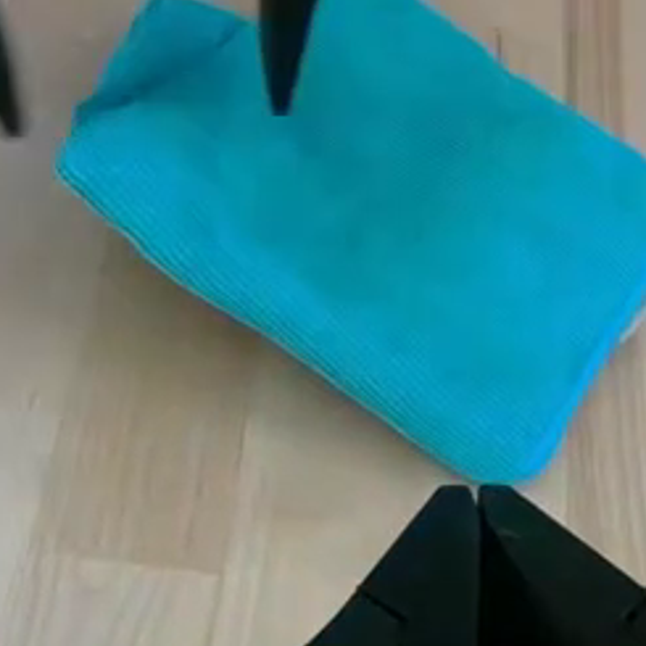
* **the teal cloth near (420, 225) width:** 0.164 m
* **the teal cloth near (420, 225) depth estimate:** 0.248 m
